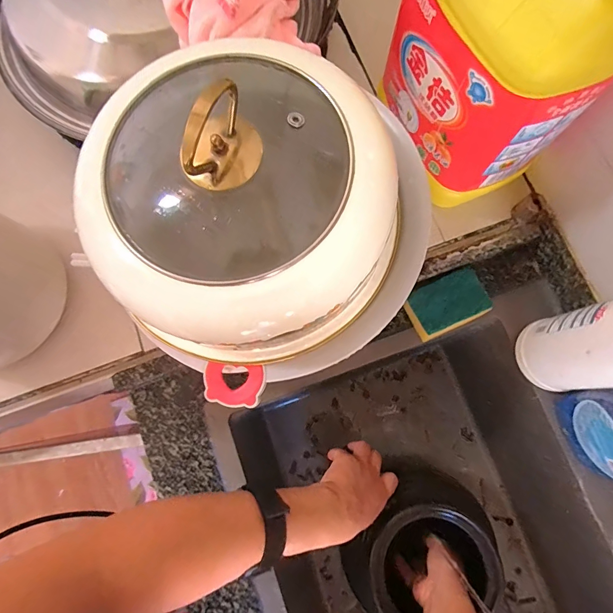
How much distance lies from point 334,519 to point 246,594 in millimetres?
157

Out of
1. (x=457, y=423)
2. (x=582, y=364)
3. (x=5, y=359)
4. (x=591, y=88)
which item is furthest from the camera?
(x=457, y=423)

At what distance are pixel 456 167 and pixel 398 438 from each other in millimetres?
449

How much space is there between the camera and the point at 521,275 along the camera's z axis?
0.484 m

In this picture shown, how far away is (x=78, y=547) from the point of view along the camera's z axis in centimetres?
23.2

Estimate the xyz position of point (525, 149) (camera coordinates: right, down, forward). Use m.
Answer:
(0.203, -0.145, 0.348)

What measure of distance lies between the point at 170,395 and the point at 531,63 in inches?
18.41

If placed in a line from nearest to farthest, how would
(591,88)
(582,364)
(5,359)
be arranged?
1. (591,88)
2. (582,364)
3. (5,359)

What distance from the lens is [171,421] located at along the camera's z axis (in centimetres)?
45.2

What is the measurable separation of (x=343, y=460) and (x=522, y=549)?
406 millimetres

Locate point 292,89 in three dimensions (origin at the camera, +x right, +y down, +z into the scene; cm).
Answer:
(-1.0, -15.6, 27.2)

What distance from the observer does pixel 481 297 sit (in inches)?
17.34

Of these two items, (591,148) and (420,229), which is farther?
(591,148)

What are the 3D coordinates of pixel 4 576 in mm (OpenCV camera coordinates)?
(-166, 148, 207)

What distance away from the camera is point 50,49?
0.429 m

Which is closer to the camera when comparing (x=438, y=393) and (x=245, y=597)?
(x=245, y=597)

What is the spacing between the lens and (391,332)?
47.1 cm

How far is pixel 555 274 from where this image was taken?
0.455 meters

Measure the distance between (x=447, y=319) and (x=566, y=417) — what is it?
16.8 cm

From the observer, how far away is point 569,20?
0.766 feet

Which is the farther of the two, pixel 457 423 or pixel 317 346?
pixel 457 423

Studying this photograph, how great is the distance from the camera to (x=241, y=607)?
0.411m

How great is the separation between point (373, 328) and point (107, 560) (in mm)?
233
